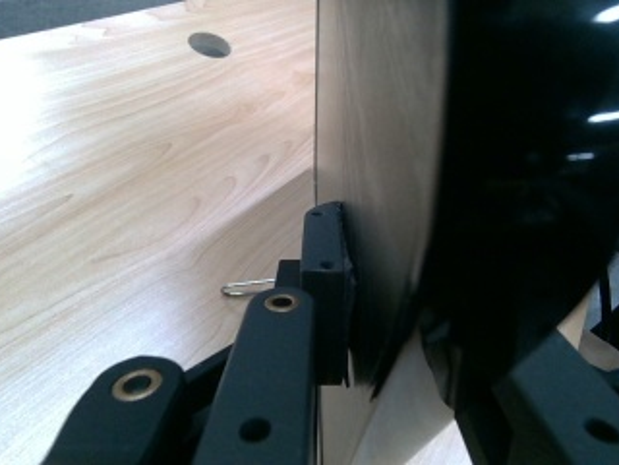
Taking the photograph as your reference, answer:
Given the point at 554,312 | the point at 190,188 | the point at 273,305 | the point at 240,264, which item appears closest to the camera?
the point at 554,312

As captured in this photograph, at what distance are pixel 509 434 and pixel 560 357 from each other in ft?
0.05

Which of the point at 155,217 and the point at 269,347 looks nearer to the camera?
the point at 269,347

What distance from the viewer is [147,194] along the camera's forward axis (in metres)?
0.34

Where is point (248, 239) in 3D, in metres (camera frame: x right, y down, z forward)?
(-0.050, 0.006, 0.349)

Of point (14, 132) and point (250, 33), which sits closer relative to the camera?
point (14, 132)

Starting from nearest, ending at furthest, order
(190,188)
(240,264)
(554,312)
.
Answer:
(554,312), (240,264), (190,188)

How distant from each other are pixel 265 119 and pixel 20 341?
0.30m

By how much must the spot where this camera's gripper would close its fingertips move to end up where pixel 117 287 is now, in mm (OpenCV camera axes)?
(-147, 32, 180)

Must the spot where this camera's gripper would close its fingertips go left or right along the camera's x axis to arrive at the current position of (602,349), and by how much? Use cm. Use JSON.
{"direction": "right", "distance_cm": 29.6}

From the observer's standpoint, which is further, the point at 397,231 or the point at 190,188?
the point at 190,188

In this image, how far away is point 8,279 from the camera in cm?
27.3

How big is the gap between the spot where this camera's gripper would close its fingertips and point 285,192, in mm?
287

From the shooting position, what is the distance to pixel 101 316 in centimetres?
27.8

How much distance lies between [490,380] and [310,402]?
2.8cm

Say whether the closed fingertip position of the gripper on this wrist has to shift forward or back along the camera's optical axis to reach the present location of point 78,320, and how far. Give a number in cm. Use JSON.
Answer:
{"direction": "forward", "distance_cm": 15.9}

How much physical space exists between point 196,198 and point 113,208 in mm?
65

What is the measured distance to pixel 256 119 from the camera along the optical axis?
442mm

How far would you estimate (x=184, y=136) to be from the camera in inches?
15.56

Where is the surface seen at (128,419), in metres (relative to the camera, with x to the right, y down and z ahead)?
(-0.024, 0.025, 0.056)

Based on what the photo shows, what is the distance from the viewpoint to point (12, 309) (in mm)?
264

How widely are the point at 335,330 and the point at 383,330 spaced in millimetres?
23

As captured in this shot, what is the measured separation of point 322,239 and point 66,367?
0.762 ft

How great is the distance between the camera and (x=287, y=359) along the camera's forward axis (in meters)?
0.06

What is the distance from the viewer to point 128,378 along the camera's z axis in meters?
0.06

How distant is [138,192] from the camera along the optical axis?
343mm

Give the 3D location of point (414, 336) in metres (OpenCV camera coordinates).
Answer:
(0.015, 0.014, 0.058)
